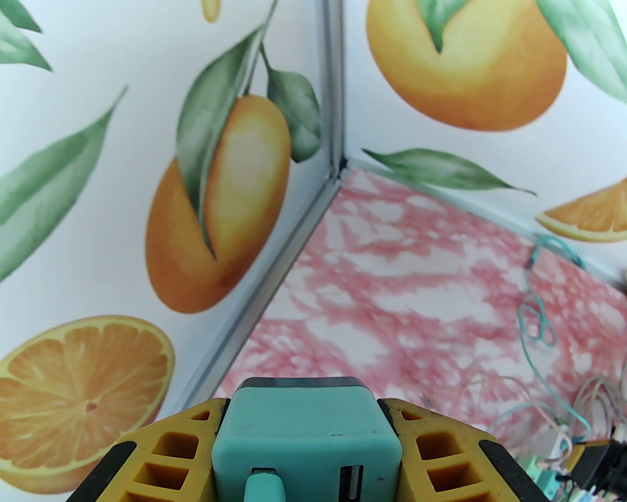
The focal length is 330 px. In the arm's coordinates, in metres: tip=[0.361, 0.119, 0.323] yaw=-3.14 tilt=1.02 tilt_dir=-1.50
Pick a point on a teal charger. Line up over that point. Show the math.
Teal charger: pixel (295, 439)
Where the gripper would land: (287, 404)
Offset right in the image ≈ 0.005 m
Offset up in the image ≈ -0.010 m
Image right, in the arm's axes = (cos(yaw), sin(yaw)) = (cos(-3.14), sin(-3.14)) = (-1.000, -0.002)
Image up, in the arm's axes = (-sin(yaw), cos(yaw)) = (0.002, -1.000)
Move = offset right × image right + offset up × image up = 0.005 × (-1.000, -0.002) + (-0.010) × (0.002, -1.000) = (-0.005, 0.010) m
New position = tip + move = (0.361, 0.119) + (-0.005, 0.010) = (0.356, 0.129) m
Length of the move = √((-0.005)² + 0.010²) = 0.011 m
Lined up already (within 0.02 m)? 0.011 < 0.02, so yes
